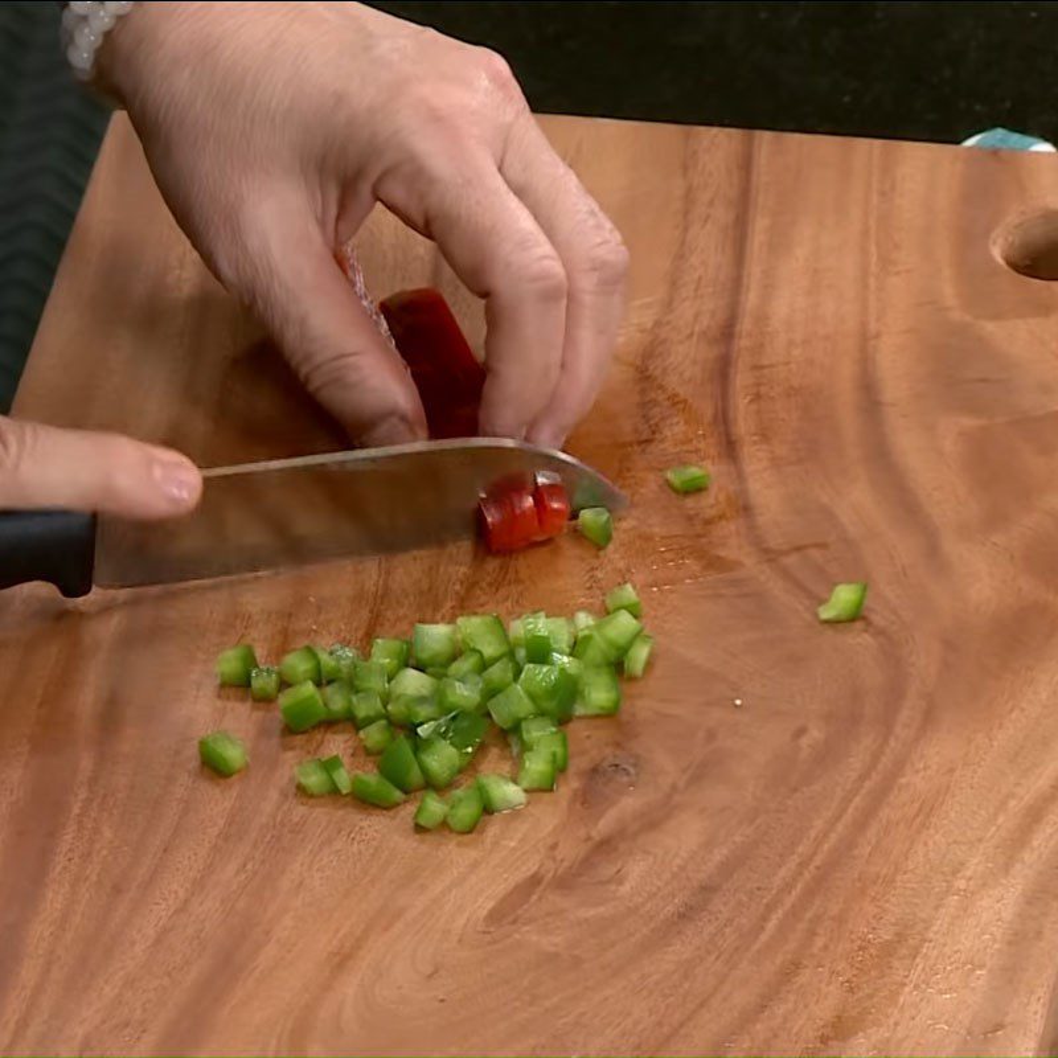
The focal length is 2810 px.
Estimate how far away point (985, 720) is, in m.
0.802
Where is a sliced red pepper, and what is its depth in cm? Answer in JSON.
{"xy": [437, 360], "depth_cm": 89.8}
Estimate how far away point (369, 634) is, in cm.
83.8
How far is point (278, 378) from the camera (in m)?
0.912
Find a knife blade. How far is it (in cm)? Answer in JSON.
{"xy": [332, 509], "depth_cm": 84.2}
